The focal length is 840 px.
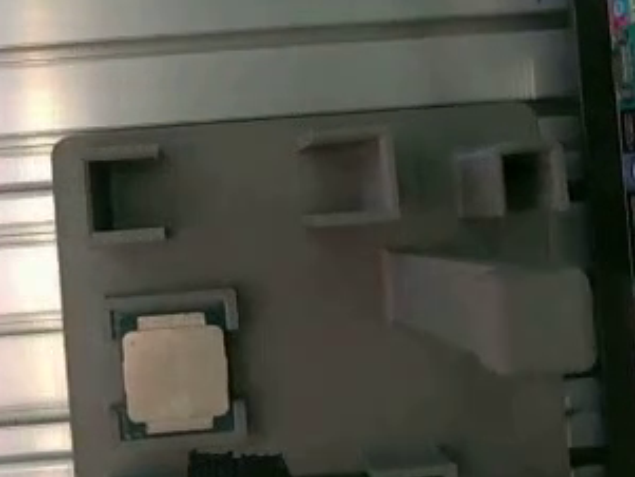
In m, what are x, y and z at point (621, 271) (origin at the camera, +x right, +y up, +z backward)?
(0.129, -0.013, -0.386)

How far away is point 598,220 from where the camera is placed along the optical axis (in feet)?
1.265

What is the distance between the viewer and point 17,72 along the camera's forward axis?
13.82 inches

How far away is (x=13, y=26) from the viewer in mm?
350

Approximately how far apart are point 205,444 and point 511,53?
220mm

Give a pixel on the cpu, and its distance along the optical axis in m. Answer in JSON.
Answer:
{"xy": [171, 374], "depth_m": 0.348}

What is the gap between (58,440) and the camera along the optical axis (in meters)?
0.361

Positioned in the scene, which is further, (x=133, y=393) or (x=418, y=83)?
(x=418, y=83)

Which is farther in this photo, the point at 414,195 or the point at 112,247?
the point at 414,195

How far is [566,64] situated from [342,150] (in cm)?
11.3

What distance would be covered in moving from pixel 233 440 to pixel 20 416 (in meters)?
0.094

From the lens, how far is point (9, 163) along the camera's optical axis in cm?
35.3

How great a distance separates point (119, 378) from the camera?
0.357 meters

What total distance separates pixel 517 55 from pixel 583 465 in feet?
0.611

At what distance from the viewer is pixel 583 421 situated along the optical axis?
40.2cm

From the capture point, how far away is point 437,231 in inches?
15.05

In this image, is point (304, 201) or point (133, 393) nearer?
point (133, 393)

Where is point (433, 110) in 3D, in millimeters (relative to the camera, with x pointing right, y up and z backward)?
(51, 57, -381)
